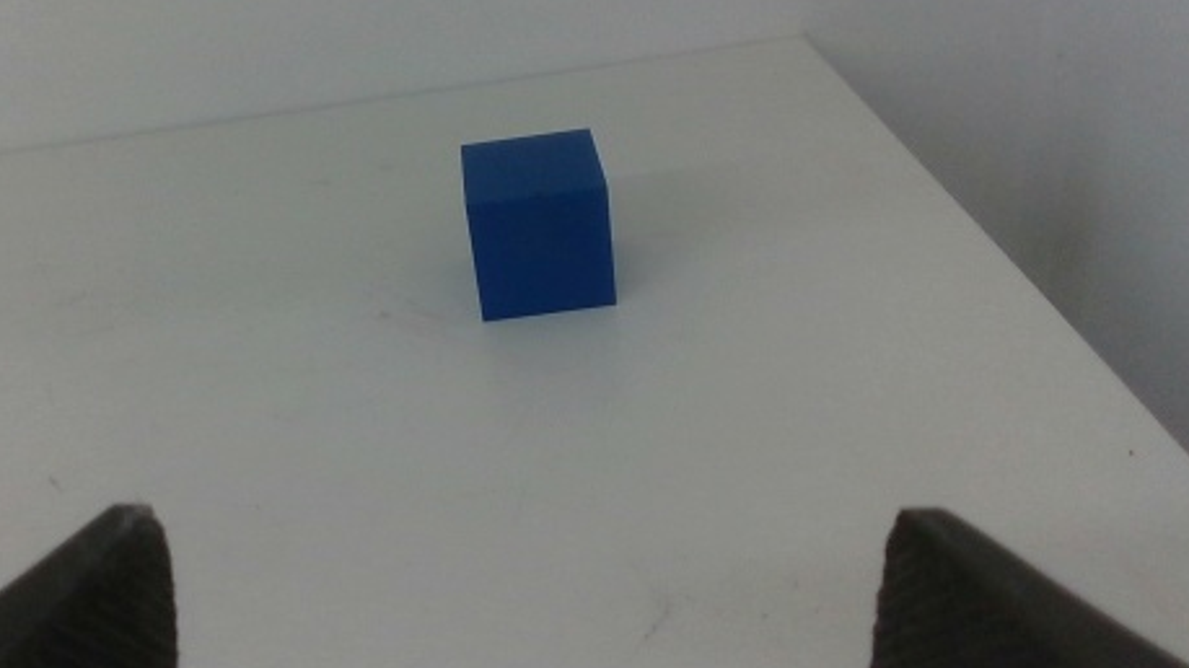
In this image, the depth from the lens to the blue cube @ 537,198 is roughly 40.8 centimetres.
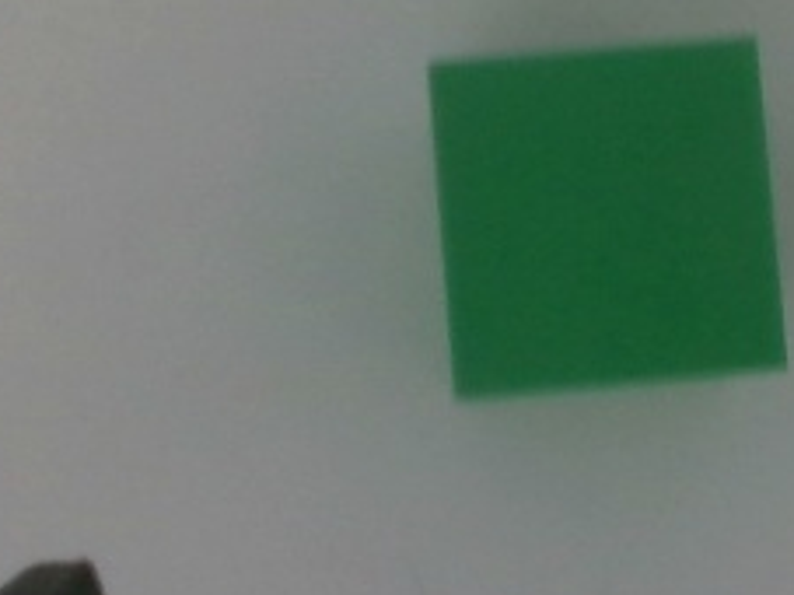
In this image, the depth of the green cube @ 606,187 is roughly 22.3 centimetres.
